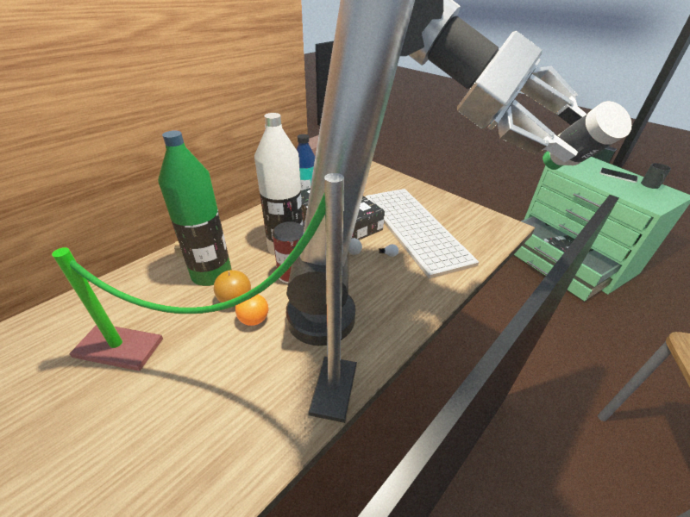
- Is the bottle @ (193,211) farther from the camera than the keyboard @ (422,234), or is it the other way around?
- The keyboard.
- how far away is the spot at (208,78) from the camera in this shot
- 107.4 cm.
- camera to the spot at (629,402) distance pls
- 138.2 cm.
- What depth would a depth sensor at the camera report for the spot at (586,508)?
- 111.3 cm.
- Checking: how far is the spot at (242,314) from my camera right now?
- 66.8 cm.
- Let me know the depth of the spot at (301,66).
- 129.0 cm.
